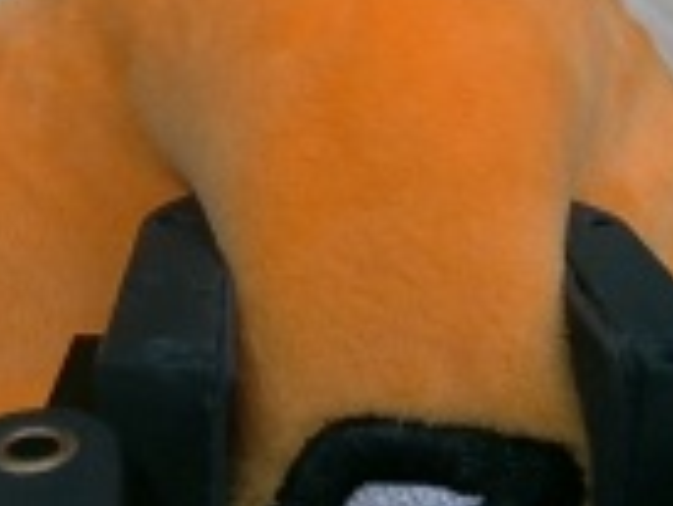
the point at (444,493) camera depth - 7.7cm
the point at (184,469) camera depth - 7.3cm
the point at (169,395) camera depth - 7.1cm
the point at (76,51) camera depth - 11.2cm
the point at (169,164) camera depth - 10.2cm
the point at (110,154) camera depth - 10.7cm
